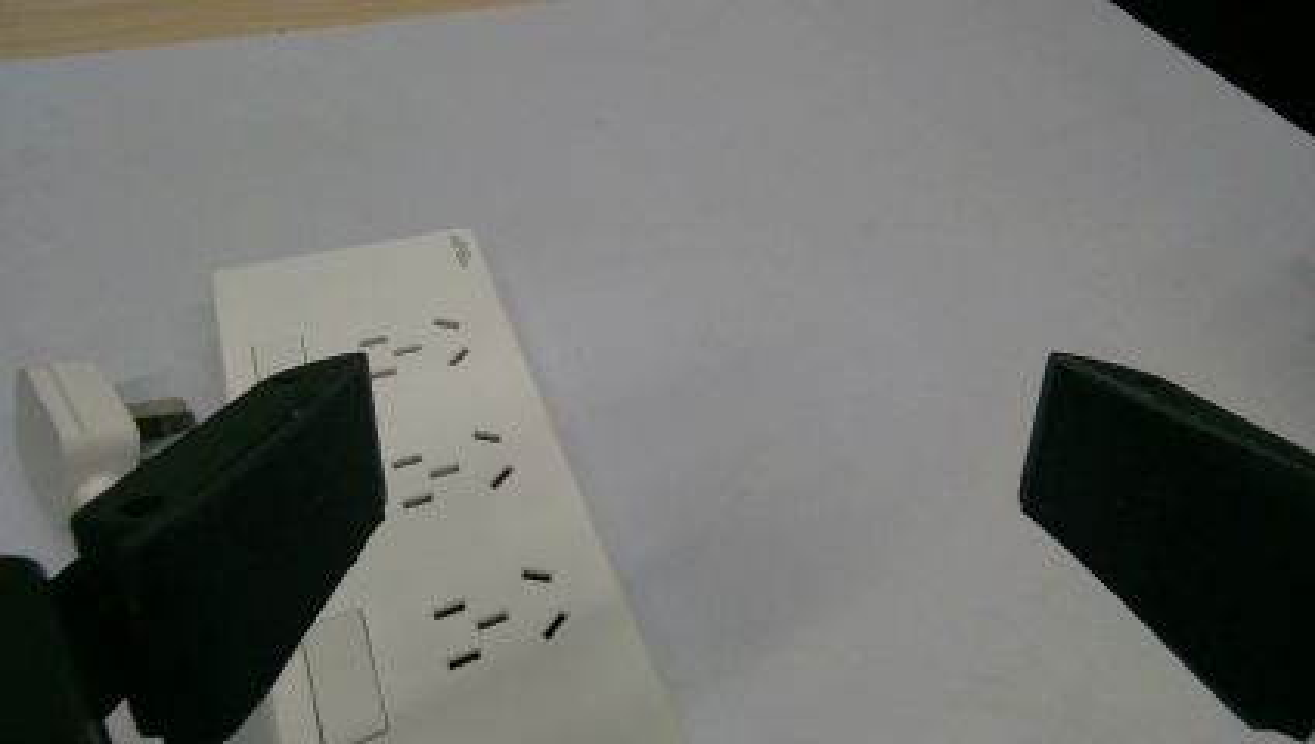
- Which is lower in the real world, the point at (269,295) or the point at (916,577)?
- the point at (916,577)
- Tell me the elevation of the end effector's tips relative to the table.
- 11.4 cm
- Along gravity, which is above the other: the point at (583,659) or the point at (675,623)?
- the point at (583,659)
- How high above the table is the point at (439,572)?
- 2.4 cm
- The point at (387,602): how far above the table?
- 2.5 cm
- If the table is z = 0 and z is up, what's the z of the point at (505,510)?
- 2.5 cm
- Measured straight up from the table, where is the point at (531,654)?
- 2.5 cm
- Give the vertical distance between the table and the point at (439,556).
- 2.5 cm
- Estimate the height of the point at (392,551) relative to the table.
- 2.5 cm
